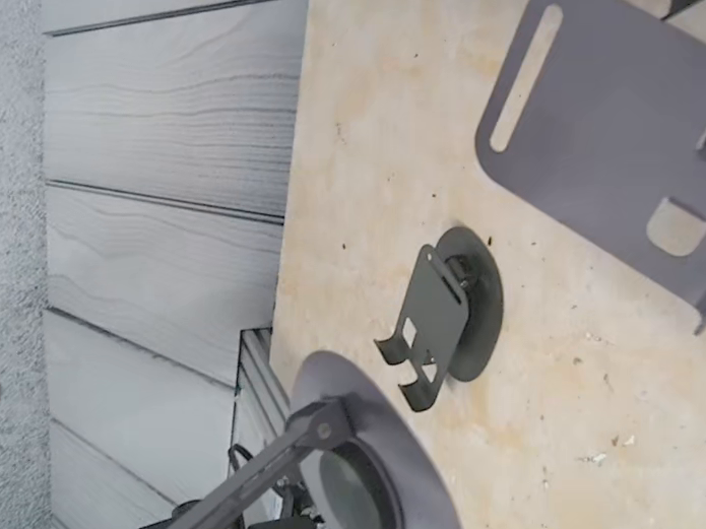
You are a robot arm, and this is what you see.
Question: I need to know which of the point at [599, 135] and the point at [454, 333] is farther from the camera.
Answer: the point at [454, 333]

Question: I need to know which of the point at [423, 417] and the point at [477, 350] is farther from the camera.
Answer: the point at [423, 417]

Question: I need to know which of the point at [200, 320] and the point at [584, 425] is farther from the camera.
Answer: the point at [200, 320]

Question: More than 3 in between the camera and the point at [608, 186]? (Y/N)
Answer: Y

